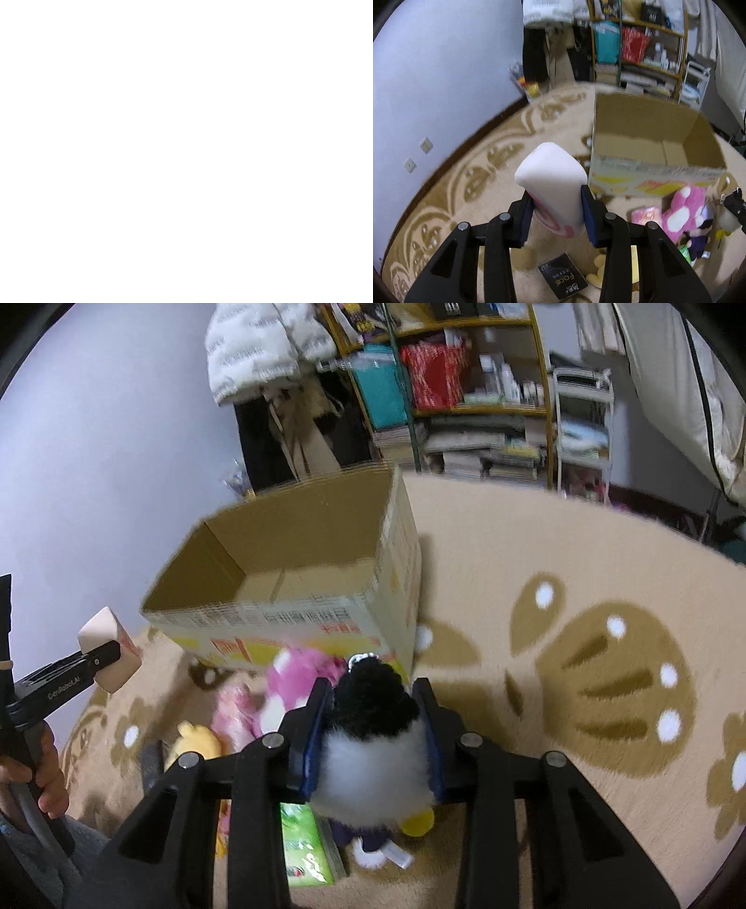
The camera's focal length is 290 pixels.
[request] Am I right that the green packet located at (303, 844) is closer to the camera than the black-and-white penguin plush located at (374, 742), or not? (yes/no)
[reply] no
[request] Which of the spot at (441, 588) and the box located at (289, 625) is at the greater distance from the camera?
[reply] the spot at (441, 588)
[request] Which is the far one, the spot at (168, 464) or the spot at (195, 800)?
[reply] the spot at (168, 464)
[request] How far does the spot at (511, 452) lie from the point of view of this shot (centimetres)?
[reply] 79.9cm
[request] Checking: how far is the spot at (441, 398) from my camera right now (centimetres)?
[reply] 75.4cm
[request] farther from camera: the spot at (231, 780) than the spot at (391, 833)? (yes/no)
[reply] no
[request] Measure the black-and-white penguin plush located at (374, 742) to the green packet located at (303, 844), straight line. Report lengths in centimetres.
[reply] 13.7cm
